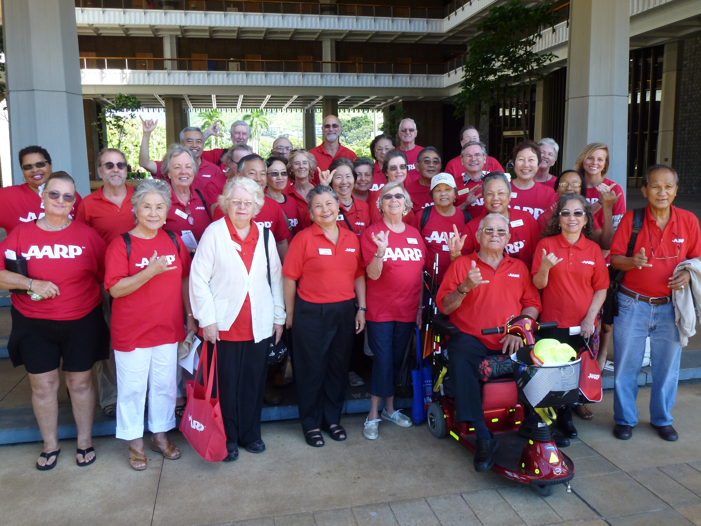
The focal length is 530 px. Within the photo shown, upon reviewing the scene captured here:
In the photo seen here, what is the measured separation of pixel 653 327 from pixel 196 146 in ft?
14.3

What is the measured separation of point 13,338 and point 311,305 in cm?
186

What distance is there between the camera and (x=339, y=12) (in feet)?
88.9

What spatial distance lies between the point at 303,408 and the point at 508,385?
1.42m

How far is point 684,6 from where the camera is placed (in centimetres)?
1429

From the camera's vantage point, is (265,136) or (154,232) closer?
(154,232)

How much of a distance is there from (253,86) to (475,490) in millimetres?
25660

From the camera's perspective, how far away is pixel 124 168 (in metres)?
3.73

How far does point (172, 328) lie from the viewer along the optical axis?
3.38m

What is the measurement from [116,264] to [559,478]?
282 cm

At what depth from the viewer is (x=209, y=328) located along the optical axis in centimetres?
328

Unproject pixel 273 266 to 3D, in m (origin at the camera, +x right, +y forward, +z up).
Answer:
(-0.52, 3.53, -0.02)

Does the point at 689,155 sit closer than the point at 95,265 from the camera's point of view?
No

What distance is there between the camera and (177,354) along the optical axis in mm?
3633

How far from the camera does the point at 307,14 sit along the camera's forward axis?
2659cm

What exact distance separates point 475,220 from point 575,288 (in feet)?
2.81

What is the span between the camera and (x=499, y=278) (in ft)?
11.5

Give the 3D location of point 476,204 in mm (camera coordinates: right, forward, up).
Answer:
(1048, 4395, 489)

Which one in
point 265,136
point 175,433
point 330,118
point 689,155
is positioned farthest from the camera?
point 265,136

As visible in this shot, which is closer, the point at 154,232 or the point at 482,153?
the point at 154,232

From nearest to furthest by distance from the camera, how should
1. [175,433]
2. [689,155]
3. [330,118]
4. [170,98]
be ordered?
[175,433], [330,118], [689,155], [170,98]

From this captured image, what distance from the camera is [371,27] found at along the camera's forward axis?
88.6 feet

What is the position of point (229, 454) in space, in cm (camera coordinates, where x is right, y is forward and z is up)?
(-80, 348, -126)
